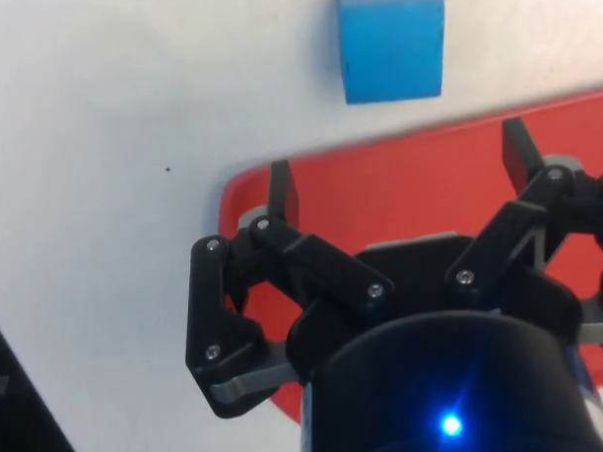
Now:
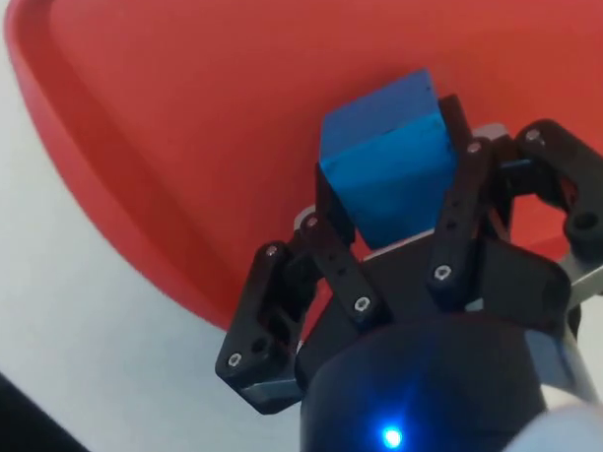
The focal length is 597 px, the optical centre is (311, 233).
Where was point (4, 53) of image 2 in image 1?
[201, 202]
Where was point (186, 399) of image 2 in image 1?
out of view
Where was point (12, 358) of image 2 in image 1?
[78, 418]
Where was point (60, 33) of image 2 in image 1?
[253, 199]
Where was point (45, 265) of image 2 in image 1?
[152, 348]
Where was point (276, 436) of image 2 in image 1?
out of view
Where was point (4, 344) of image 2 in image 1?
[78, 405]
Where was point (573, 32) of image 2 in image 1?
[584, 258]
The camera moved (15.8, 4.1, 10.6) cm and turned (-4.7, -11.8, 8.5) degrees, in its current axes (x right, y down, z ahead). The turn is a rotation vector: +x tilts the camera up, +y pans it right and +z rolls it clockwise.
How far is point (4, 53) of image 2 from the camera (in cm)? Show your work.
Match in image 1: (201, 202)
Lens distortion: small
With the camera's turn undone = (201, 202) rotated by (4.7, 11.8, -8.5) degrees = (318, 161)
Shift in x = 318 − 4 = 314 px
Pixels from centre = 318 − 311 = 7 px
Depth = (focal length × move right − pixels from centre × move ahead) ÷ shift = (597 × 15.8 − 7 × 10.6) ÷ 314 = (9432.6 − 74.2) ÷ 314 = 9358.4 ÷ 314 = 29.8 cm
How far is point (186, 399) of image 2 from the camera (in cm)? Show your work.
Match in image 1: out of view, so can't triangulate
Estimated depth ≈ 47.1 cm
